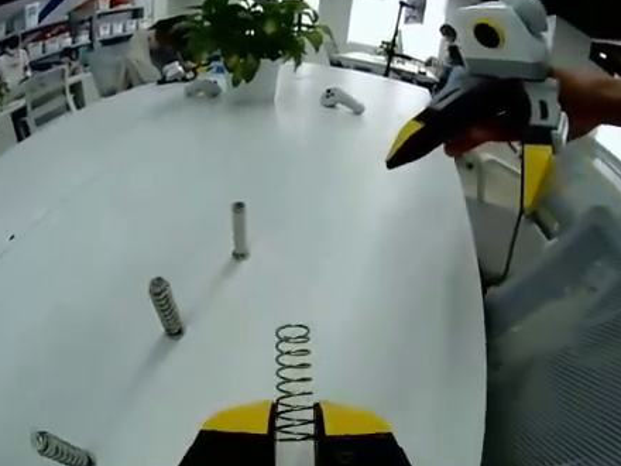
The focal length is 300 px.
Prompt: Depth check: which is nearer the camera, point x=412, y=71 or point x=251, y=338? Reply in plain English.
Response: Going with point x=251, y=338.

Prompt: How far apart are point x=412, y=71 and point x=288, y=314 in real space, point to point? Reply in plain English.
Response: Around 330.7 cm, point to point.

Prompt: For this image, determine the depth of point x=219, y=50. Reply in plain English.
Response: Estimated at 60.2 cm.

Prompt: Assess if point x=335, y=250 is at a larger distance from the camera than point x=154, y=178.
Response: Nope.

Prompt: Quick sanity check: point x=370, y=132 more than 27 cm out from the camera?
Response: Yep.

